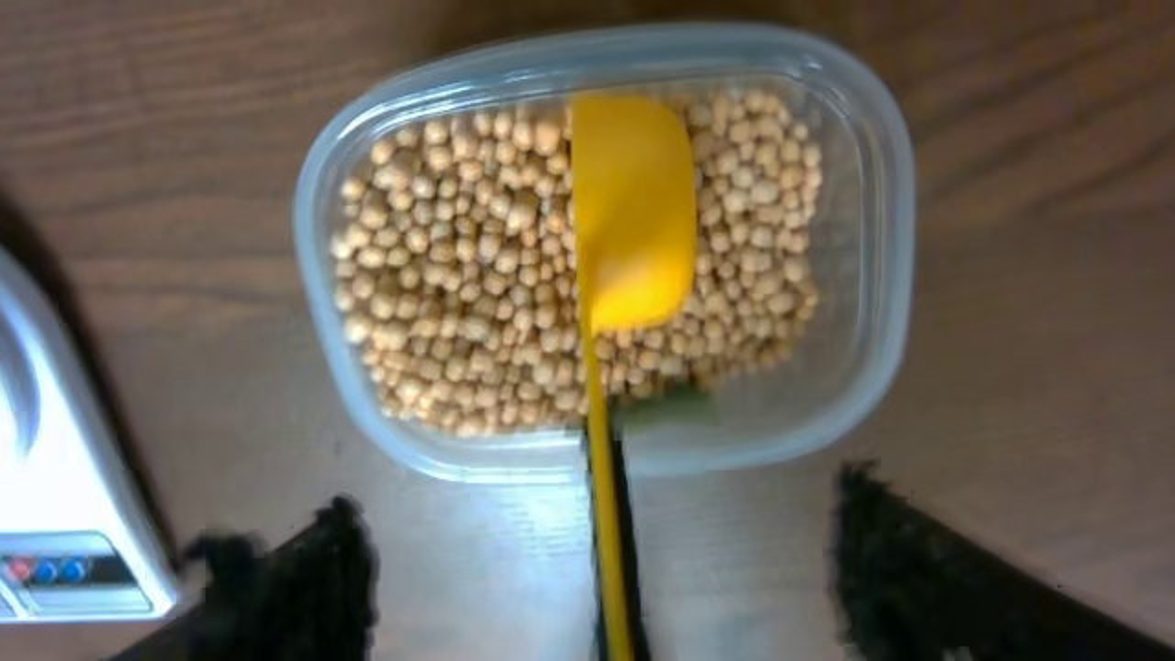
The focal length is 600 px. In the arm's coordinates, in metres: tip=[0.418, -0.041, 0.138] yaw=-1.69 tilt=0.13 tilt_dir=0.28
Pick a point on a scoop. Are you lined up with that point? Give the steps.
Scoop: at (634, 202)
Where the gripper would land: (599, 343)
Offset right in the picture ≈ 0.009 m
Offset up in the picture ≈ 0.045 m
Picture right, in the arm's axes = (cos(yaw), sin(yaw)) = (cos(-1.69), sin(-1.69)) = (-0.119, -0.993)
Picture up, in the arm's axes = (-sin(yaw), cos(yaw)) = (0.993, -0.119)
Move = offset right × picture right + offset up × picture up = 0.009 × (-0.119, -0.993) + 0.045 × (0.993, -0.119) = (0.044, -0.014) m
Target = tip + move = (0.418, -0.041) + (0.044, -0.014) = (0.462, -0.055) m
Length of the move = √(0.044² + (-0.014)²) = 0.046 m
Lined up (within 0.02 m)? 0.046 ≥ 0.02, so no
